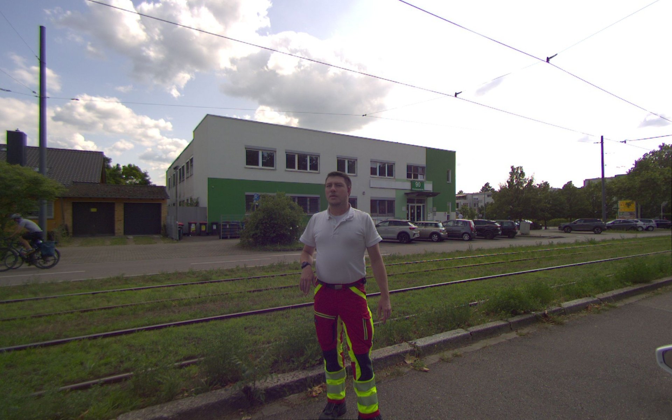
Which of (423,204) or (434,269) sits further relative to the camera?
(423,204)

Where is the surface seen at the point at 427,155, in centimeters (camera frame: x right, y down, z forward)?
(1041, -644, 4040)

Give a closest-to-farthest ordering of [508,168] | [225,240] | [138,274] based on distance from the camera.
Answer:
[138,274] → [225,240] → [508,168]

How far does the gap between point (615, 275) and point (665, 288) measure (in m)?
0.80

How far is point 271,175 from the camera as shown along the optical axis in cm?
3009

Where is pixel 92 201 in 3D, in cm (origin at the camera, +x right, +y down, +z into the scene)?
(-1685, -72, 2356)

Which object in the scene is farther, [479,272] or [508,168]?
[508,168]

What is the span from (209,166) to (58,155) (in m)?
13.8

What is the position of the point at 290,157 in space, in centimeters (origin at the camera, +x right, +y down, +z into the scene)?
(-514, -563, 3690)

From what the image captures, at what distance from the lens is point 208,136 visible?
27.2 m

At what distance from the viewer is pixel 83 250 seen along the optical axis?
1599 cm

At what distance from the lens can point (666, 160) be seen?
54883 mm

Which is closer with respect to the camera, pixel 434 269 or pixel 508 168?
pixel 434 269

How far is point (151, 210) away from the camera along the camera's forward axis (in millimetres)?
25490

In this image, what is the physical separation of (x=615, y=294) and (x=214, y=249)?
1503 cm

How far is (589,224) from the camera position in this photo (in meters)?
36.7

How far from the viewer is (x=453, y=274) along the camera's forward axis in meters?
8.55

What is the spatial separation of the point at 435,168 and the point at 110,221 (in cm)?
3286

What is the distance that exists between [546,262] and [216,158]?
79.2 ft

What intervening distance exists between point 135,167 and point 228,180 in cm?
2153

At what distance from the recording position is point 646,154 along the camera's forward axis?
189 ft

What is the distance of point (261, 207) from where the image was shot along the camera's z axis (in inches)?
727

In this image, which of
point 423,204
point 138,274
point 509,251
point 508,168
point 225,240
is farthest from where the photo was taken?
point 508,168
